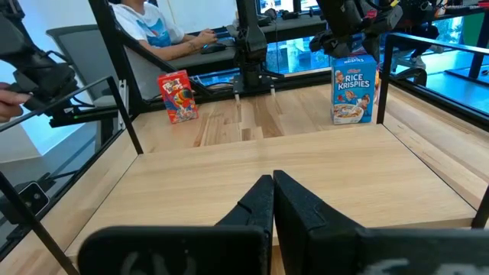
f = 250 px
So is the black frame rail seen at [396, 38] closer to the fingertips, or the blue box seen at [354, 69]? the black frame rail
